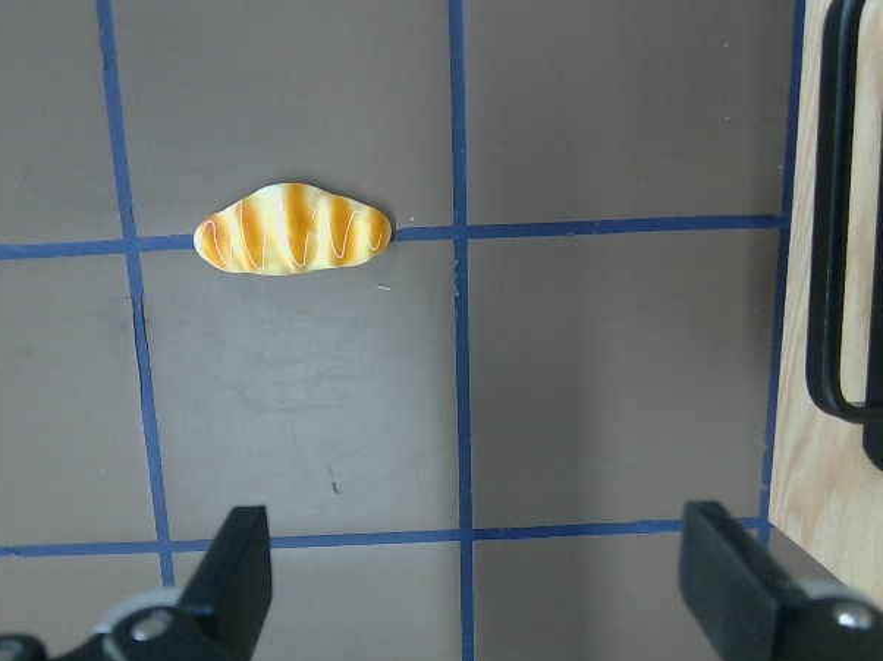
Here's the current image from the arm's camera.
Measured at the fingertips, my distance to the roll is 0.346 meters.
